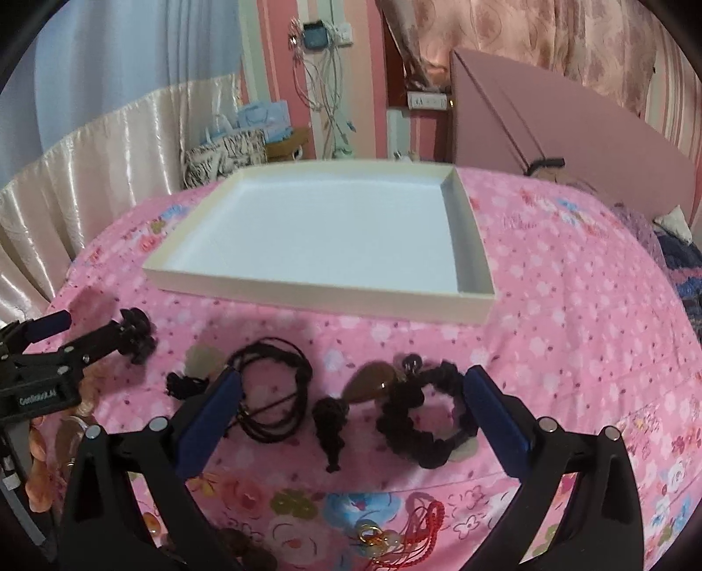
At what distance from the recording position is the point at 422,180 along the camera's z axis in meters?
0.34

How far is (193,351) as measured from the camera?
186 mm

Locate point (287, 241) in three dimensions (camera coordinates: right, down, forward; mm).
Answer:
(-68, -49, 278)

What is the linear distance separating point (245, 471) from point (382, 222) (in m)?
0.26

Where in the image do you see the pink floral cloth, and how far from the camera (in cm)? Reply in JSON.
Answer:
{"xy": [570, 307], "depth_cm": 18.4}

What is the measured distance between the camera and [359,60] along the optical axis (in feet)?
2.30

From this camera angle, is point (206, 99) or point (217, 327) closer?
point (217, 327)

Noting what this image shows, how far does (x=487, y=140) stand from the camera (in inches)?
29.40

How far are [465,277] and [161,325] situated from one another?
11.18 inches

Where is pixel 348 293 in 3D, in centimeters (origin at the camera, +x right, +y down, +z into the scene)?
(-0.2, 0.4, 18.7)

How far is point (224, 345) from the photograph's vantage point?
0.19m

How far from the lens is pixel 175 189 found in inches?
20.13

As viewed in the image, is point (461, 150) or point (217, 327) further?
point (461, 150)

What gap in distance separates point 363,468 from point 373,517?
0.03 m

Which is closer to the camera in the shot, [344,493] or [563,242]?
[344,493]

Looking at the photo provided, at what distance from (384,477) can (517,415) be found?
0.301 ft

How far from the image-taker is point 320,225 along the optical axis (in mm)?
294

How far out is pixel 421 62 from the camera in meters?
0.67

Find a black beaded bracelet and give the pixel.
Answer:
(425, 417)

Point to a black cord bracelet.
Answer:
[272, 395]

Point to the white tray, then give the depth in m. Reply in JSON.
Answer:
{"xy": [316, 289], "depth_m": 0.190}
